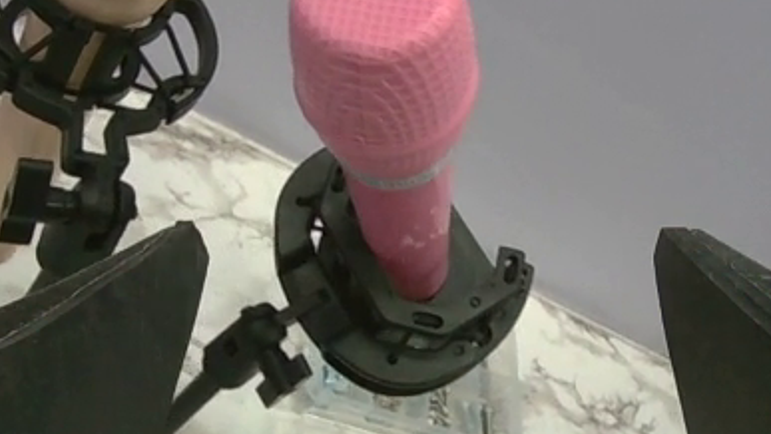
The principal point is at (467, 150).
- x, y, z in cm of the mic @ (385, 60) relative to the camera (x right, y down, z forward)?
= (-1.7, -1.9, 16.3)
